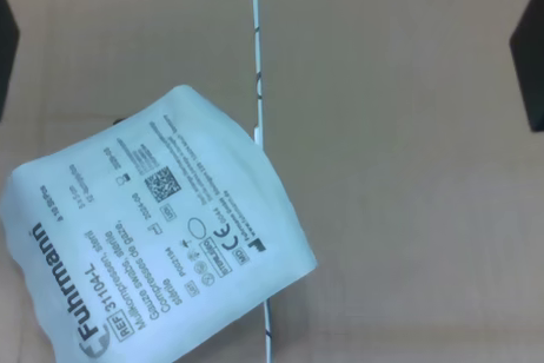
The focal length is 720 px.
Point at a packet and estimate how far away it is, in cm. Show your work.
Pixel: (153, 250)
Endpoints: (33, 301), (278, 178)
Apparent size = √((278 − 33)² + (301 − 178)²) = 274 px
True size ≈ 8.1 cm
Distance from the camera = focal length × true size ÷ apparent size = 720 × 8.1 ÷ 274 = 21.3 cm
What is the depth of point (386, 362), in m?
0.231
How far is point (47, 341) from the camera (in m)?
0.220
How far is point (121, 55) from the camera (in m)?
0.265
